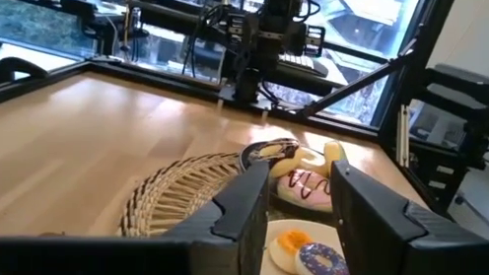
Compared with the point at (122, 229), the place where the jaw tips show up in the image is higher.
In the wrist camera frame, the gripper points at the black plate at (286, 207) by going down.
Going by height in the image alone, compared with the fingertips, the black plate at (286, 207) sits lower.
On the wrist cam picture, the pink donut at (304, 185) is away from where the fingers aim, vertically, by 173 millimeters down.
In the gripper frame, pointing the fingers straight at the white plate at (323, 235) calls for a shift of 46 millimeters right and 189 millimeters down.
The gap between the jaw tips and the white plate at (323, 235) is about 278 millimeters.
